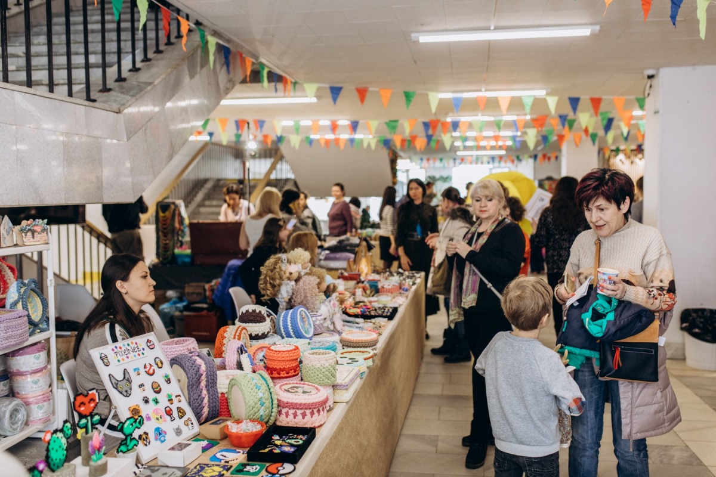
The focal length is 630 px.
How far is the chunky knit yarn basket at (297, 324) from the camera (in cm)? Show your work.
Edge pixels: (275, 323), (313, 323)
True size ≈ 19.1 cm
Apparent size = 313 - 275 = 38 px
Distance = focal length * true size / apparent size = 630 * 19.1 / 38 = 316.7 cm
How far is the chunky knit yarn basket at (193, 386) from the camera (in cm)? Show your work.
Edge pixels: (186, 352), (217, 417)
True size ≈ 25.6 cm
Apparent size = sqrt((217 - 186)^2 + (417 - 352)^2) = 72 px
Distance = focal length * true size / apparent size = 630 * 25.6 / 72 = 224.0 cm
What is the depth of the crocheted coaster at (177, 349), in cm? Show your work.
Edge pixels: (162, 352), (195, 340)
True size ≈ 13.7 cm
Apparent size = sqrt((195 - 162)^2 + (352 - 340)^2) = 35 px
Distance = focal length * true size / apparent size = 630 * 13.7 / 35 = 246.6 cm
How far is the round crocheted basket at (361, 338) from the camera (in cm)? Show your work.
Edge pixels: (339, 338), (378, 338)
True size ≈ 20.6 cm
Apparent size = 378 - 339 = 39 px
Distance = focal length * true size / apparent size = 630 * 20.6 / 39 = 332.8 cm
